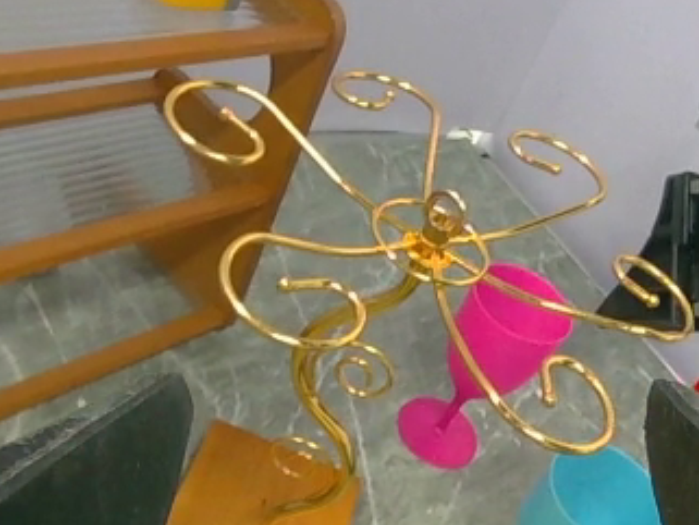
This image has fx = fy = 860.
Operator: Given the spot at (x=597, y=33) and the spot at (x=488, y=325), return the one farther from the camera.
[a] the spot at (x=597, y=33) [b] the spot at (x=488, y=325)
Robot: [a] the spot at (x=597, y=33)
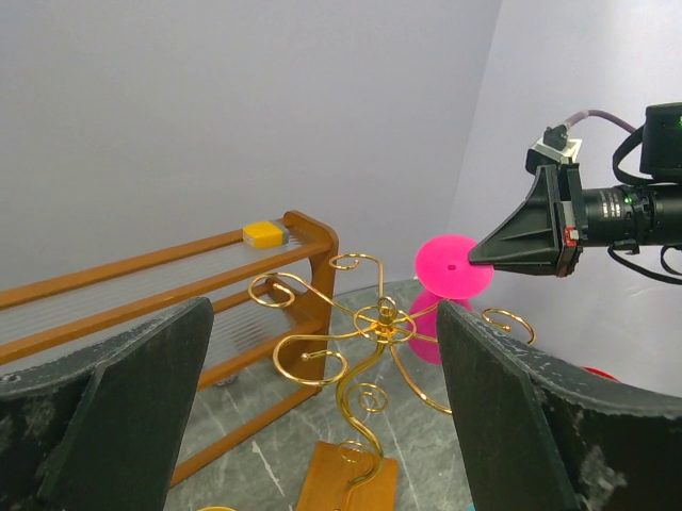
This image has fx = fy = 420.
Operator: Given the spot at (x=213, y=122) and the spot at (x=486, y=104), return the one farther from the camera.
[a] the spot at (x=486, y=104) [b] the spot at (x=213, y=122)
Robot: [a] the spot at (x=486, y=104)
